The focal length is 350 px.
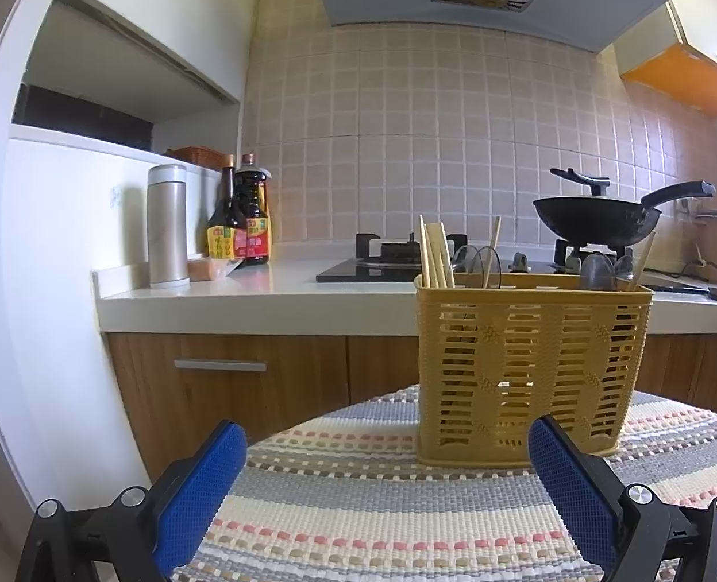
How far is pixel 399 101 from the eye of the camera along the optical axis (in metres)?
0.92

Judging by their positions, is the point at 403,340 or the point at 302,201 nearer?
the point at 403,340

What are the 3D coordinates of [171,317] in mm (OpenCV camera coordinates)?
(-255, 31, 431)

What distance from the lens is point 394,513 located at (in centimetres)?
20.7

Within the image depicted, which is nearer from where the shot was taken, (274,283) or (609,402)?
(609,402)

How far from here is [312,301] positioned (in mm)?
406

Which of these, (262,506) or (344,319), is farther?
(344,319)

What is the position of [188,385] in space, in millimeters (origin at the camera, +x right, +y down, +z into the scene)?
(-250, 130, 457)

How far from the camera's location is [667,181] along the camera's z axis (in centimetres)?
83.4

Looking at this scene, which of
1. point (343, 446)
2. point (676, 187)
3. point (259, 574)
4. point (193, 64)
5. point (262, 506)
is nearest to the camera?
point (259, 574)

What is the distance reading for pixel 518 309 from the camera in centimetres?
21.6

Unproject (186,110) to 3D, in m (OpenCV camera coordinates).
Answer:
(-0.549, -0.578, 0.916)

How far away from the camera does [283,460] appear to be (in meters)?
0.27

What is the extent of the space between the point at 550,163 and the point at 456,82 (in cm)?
37.0

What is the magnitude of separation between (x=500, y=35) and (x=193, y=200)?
101.7cm

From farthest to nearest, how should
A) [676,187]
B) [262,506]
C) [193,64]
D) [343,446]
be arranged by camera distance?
[193,64] > [676,187] > [343,446] > [262,506]

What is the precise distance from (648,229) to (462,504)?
2.300 feet

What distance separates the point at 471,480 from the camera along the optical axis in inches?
9.11

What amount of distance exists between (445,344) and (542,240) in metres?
0.87

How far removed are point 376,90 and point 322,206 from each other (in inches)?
15.18

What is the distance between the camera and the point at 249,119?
0.96 metres

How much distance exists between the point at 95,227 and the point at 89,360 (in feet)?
0.67

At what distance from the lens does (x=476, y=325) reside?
226mm
